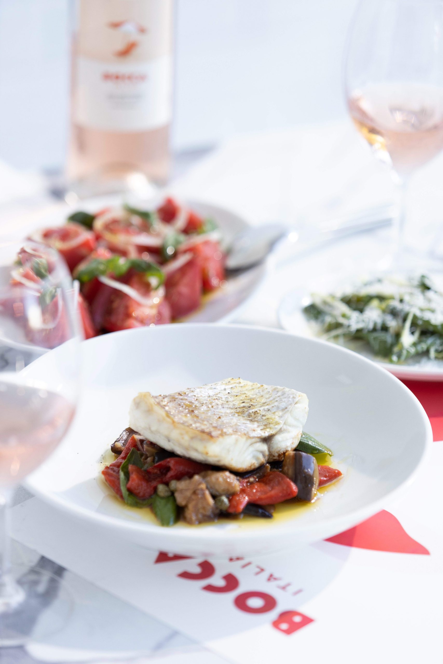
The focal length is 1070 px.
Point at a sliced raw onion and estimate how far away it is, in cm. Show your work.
Pixel: (133, 291)
Endpoints: (98, 279), (161, 299)
Apparent span = √((161 - 98)² + (299 - 279)²) = 66 px
Real span ≈ 5.0 cm
Depth = focal length × real span / apparent span = 1070 × 5.0 / 66 = 81.1 cm
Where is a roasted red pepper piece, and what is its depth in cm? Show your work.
Pixel: (161, 475)
Endpoints: (126, 486), (209, 466)
Apparent span = √((209 - 126)² + (486 - 466)²) = 85 px
Real span ≈ 4.7 cm
Depth = focal length × real span / apparent span = 1070 × 4.7 / 85 = 59.2 cm
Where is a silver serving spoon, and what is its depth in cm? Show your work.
Pixel: (303, 241)
Endpoints: (227, 253), (394, 213)
Apparent span = √((394 - 227)² + (253 - 213)²) = 172 px
Real span ≈ 15.3 cm
Depth = focal length × real span / apparent span = 1070 × 15.3 / 172 = 95.2 cm
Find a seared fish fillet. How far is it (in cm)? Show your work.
Pixel: (224, 421)
Endpoints: (129, 420), (303, 424)
Apparent span = √((303 - 129)² + (424 - 420)²) = 174 px
Real span ≈ 9.9 cm
Depth = focal length × real span / apparent span = 1070 × 9.9 / 174 = 60.9 cm
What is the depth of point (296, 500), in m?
0.59
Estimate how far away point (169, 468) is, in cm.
60.1
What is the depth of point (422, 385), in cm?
74.8
